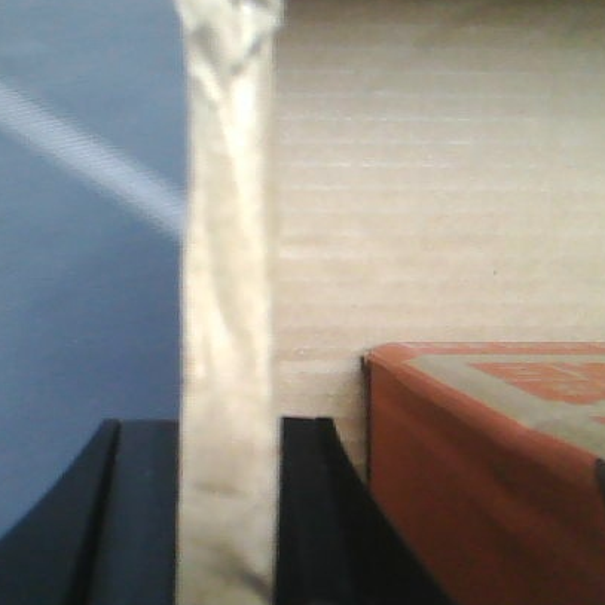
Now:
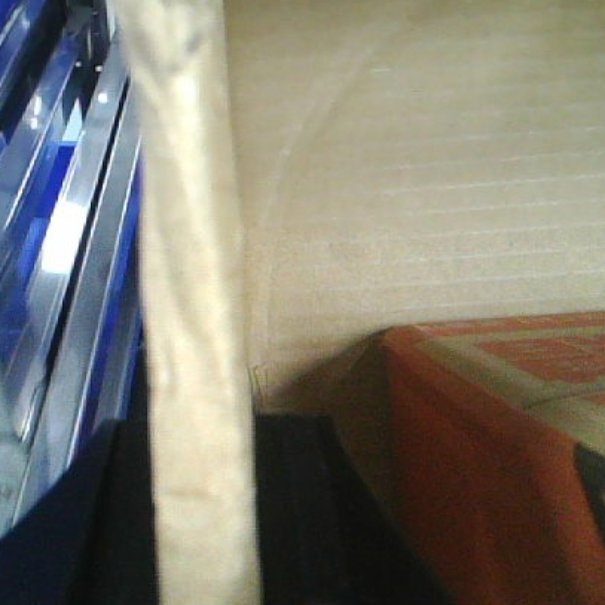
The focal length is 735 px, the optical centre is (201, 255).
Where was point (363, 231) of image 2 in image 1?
[368, 246]
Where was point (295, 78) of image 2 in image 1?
[306, 92]
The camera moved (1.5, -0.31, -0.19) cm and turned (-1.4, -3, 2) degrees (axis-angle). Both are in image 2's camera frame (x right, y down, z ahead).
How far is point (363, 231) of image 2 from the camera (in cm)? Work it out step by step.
In image 1: (368, 246)
Lens distortion: small
With the camera's turn undone = (368, 246) rotated by (1.4, 3, -2) degrees = (408, 221)
Parallax in x = 408 − 363 = 45 px
Pixels from centre = 408 − 201 = 207 px
Depth = (focal length × move right − pixels from centre × move ahead) ÷ parallax = (735 × 1.5 − 207 × (-0.19)) ÷ 45 = (1102.5 − (-39.33)) ÷ 45 = 1141.83 ÷ 45 = 25.4 cm
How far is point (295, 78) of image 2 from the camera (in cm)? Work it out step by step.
In image 1: (306, 92)
Lens distortion: small
With the camera's turn undone = (306, 92) rotated by (1.4, 3, -2) degrees = (340, 67)
Parallax in x = 340 − 295 = 45 px
Pixels from centre = 340 − 201 = 139 px
Depth = (focal length × move right − pixels from centre × move ahead) ÷ parallax = (735 × 1.5 − 139 × (-0.19)) ÷ 45 = (1102.5 − (-26.41)) ÷ 45 = 1128.91 ÷ 45 = 25.1 cm
